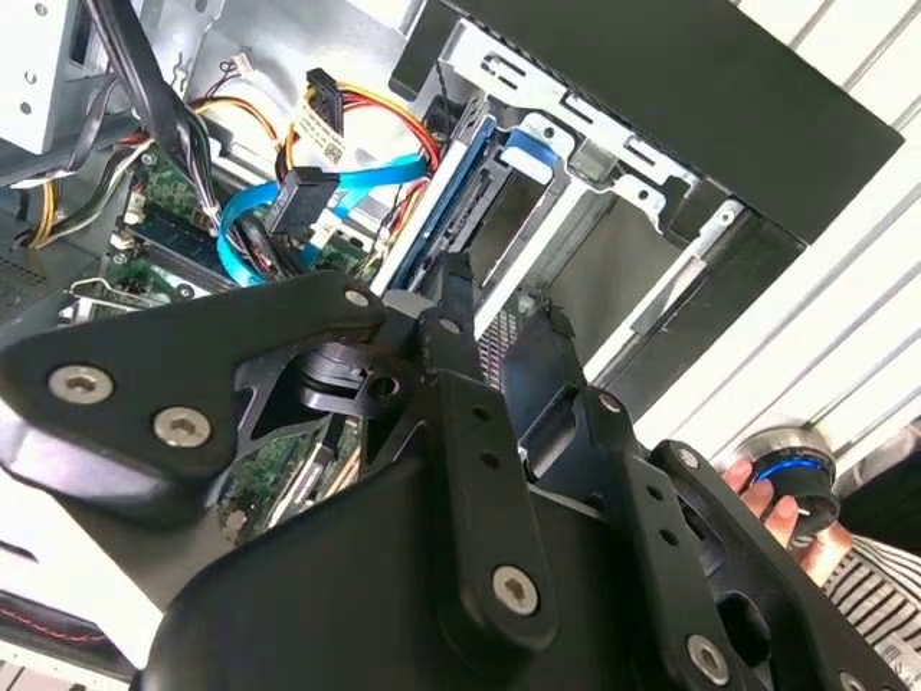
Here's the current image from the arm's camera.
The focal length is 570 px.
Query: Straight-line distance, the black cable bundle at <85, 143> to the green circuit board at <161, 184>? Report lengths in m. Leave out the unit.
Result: 0.084
